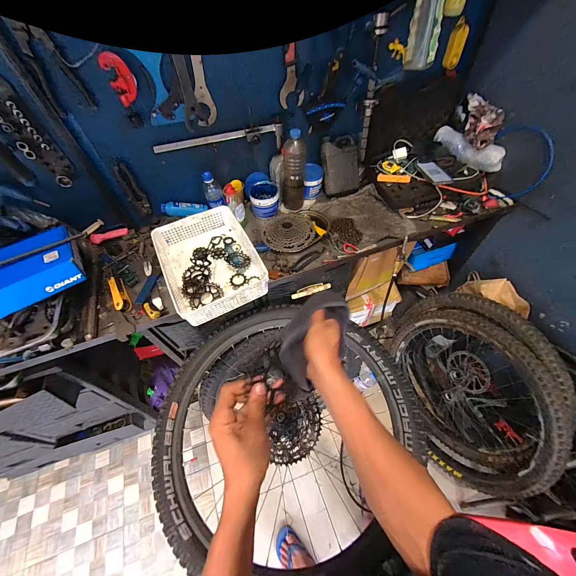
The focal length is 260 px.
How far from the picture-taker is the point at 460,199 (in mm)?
922

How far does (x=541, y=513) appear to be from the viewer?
900mm

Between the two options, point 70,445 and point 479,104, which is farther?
point 70,445

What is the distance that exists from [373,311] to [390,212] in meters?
0.469

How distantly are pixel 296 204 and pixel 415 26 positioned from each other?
52.4cm

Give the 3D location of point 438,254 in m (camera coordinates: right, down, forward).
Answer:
(0.691, -0.152, 1.207)

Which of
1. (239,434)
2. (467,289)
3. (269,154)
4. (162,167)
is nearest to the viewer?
(239,434)

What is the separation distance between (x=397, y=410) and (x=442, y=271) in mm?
838

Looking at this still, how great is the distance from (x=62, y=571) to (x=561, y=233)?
2.204 m

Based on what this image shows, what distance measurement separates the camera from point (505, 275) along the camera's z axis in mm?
1058

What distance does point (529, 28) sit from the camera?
0.754 metres

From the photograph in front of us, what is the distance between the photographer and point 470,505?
108.8 centimetres

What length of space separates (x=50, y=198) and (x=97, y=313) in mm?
353

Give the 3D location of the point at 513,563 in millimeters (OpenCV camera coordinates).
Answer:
(202, 246, 235)

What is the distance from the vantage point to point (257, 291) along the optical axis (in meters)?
0.708

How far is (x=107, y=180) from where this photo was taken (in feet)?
2.566

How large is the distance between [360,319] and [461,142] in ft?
2.579

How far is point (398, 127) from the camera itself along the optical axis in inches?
37.61

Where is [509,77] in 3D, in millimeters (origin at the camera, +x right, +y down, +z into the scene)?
(712, -676, 845)

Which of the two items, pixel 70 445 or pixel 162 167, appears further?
pixel 70 445

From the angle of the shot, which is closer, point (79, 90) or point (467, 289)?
point (79, 90)

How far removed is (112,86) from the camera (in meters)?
0.612

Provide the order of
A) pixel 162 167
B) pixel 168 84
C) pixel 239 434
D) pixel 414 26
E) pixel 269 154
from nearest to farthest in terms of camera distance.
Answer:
pixel 239 434 < pixel 414 26 < pixel 168 84 < pixel 162 167 < pixel 269 154
